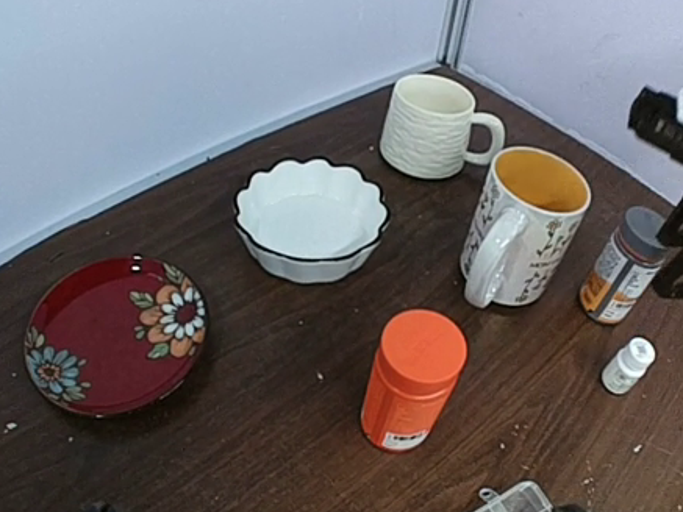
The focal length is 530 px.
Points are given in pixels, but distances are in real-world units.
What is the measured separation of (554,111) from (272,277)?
53.9 cm

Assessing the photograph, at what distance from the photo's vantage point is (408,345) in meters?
0.301

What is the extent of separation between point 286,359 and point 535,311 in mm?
231

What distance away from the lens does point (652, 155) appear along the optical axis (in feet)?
2.135

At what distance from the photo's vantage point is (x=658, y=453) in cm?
36.7

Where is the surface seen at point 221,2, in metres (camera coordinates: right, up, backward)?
(-0.125, 0.267, -0.500)

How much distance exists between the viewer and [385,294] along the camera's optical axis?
463mm

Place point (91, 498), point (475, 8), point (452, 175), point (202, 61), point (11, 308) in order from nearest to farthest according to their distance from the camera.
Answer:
point (91, 498) < point (11, 308) < point (202, 61) < point (452, 175) < point (475, 8)

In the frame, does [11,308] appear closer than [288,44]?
Yes

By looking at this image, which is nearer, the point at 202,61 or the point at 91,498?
the point at 91,498

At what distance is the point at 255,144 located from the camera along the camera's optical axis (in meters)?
0.606

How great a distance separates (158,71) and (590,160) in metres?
0.546

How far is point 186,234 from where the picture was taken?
0.495 meters

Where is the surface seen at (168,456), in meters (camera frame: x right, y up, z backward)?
(-0.124, -0.144, -0.344)

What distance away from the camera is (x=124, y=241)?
484mm

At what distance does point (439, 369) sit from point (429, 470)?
0.362ft

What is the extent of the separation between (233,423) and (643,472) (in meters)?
0.330

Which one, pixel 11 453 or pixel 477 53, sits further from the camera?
pixel 477 53

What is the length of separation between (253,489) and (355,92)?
55.8cm

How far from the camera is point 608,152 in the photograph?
27.84 inches

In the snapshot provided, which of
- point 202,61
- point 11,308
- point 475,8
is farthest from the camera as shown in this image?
point 475,8

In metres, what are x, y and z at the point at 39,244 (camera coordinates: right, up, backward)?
(-0.304, 0.013, -0.472)

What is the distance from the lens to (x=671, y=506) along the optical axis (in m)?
0.334
